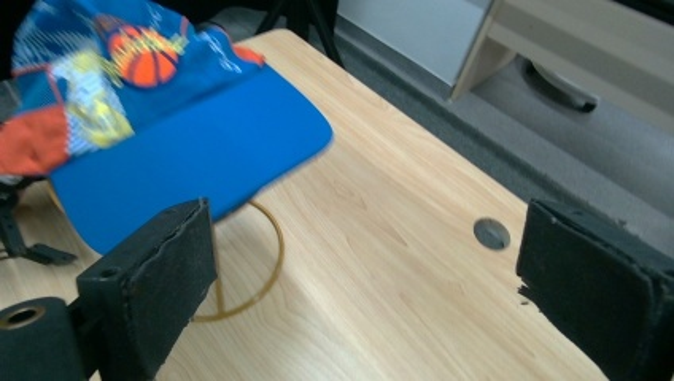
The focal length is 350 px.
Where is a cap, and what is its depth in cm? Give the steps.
Pixel: (159, 123)
Edge pixels: (65, 213), (218, 29)
Span in pixels = sqrt((218 - 65)^2 + (213 - 29)^2) = 239 px
Actual span: about 13.2 cm
Depth = focal length * actual span / span in pixels = 350 * 13.2 / 239 = 19.3 cm
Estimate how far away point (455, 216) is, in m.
0.462
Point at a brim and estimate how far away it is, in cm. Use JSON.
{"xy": [228, 143], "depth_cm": 16.9}
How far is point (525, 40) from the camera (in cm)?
125.4
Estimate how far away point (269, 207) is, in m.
0.437
